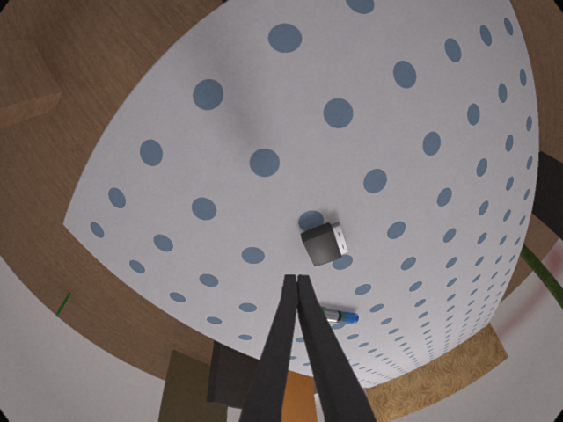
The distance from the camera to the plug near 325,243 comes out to 6.1 in.
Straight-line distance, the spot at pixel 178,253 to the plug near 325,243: 4.9 in.
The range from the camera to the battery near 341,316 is 8.4 in.
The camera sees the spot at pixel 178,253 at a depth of 6.7 in.
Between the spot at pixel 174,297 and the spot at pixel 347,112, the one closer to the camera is the spot at pixel 347,112.
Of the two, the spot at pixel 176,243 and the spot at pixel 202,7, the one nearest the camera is the spot at pixel 176,243.
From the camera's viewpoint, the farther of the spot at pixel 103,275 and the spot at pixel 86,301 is the spot at pixel 86,301.
